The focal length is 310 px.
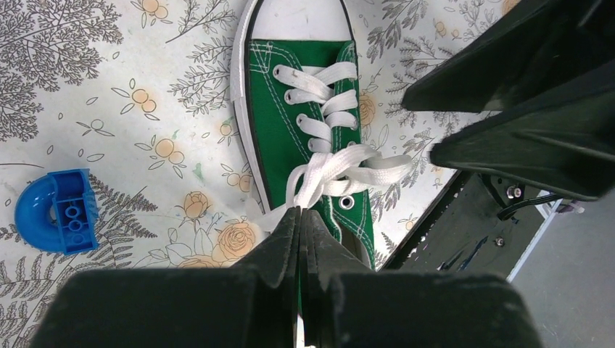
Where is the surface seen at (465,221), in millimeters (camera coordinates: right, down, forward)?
(158, 45, 314)

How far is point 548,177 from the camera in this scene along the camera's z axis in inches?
5.80

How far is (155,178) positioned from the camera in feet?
0.690

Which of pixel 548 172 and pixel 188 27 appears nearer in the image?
pixel 548 172

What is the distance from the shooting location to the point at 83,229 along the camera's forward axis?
0.594ft

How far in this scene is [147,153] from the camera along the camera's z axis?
0.208 metres

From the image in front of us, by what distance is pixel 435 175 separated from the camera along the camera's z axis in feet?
0.986

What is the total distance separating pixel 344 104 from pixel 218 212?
11.7cm

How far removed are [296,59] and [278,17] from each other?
0.099 ft

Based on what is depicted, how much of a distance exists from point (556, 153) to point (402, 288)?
153 millimetres

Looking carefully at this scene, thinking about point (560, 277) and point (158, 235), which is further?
point (560, 277)

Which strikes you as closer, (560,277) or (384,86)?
(384,86)

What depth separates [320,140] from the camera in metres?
0.192

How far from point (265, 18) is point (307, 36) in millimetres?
29

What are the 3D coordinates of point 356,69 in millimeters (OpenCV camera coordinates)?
(31, -71, 205)

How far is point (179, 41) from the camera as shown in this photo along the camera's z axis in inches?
8.37

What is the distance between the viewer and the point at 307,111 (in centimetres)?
20.0

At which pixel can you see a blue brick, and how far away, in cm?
(62, 217), 17.6 cm
